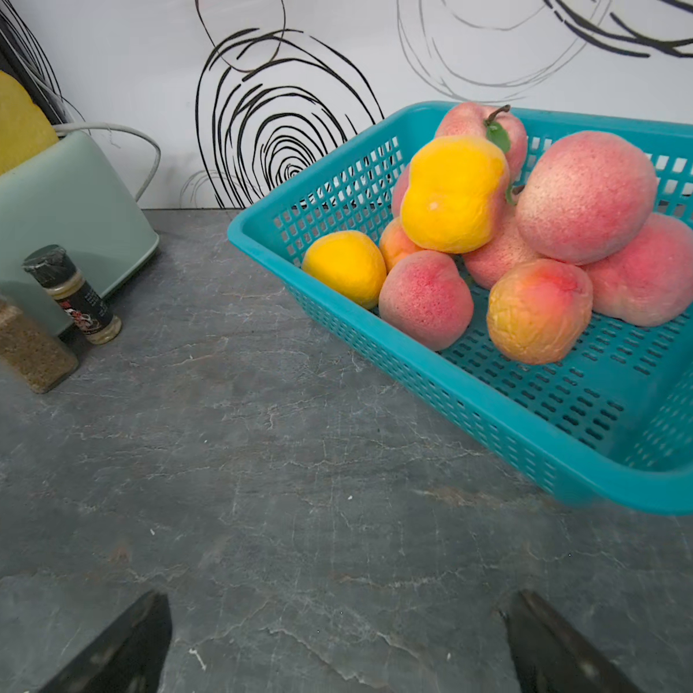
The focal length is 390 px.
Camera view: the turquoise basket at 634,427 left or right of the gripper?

right

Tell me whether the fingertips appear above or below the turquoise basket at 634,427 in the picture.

below

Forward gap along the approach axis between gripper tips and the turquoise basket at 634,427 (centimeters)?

13.8 centimeters

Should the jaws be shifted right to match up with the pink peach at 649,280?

yes

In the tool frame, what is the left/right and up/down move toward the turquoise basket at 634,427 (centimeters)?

right by 18.8 centimeters and down by 6.7 centimeters

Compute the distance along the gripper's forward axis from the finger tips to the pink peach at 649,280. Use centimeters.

18.2 centimeters

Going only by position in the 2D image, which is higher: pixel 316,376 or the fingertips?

pixel 316,376

